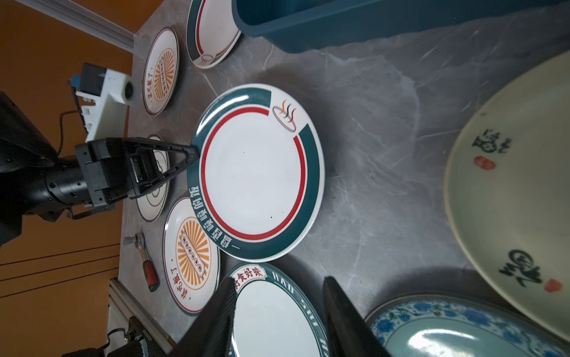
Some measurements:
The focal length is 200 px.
**Is the teal-blue plastic bin located at (299,25) or the teal-patterned plate located at (424,325) located closer to the gripper's fingertips?**
the teal-patterned plate

**In this wrist-camera image, is the teal-patterned plate located at (424,325) farther from the camera than the teal-rimmed plate located at (256,179) or closer to it?**
closer

**Is the teal-rimmed plate located at (256,179) sitting left or right of the teal-patterned plate located at (424,325) in the photo?**
left

